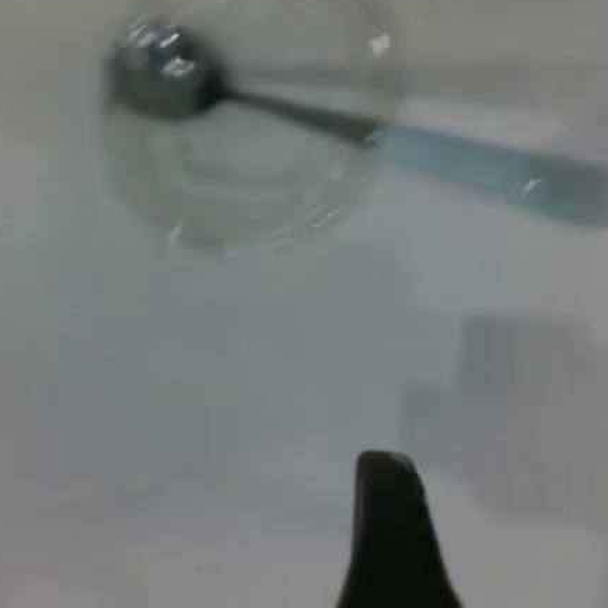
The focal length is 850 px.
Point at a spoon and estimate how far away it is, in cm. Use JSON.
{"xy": [168, 74], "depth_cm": 26.4}
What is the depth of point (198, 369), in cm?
26.9
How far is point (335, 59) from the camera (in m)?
0.249
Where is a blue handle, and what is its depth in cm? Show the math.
Position in the image: (563, 188)
Endpoints: (499, 197), (513, 150)
Span in pixels = √((513 - 499)² + (197 - 150)²) = 49 px
True span ≈ 1.3 cm
Distance = focal length × true span / span in pixels = 850 × 1.3 / 49 = 22.6 cm
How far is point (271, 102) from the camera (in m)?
0.256
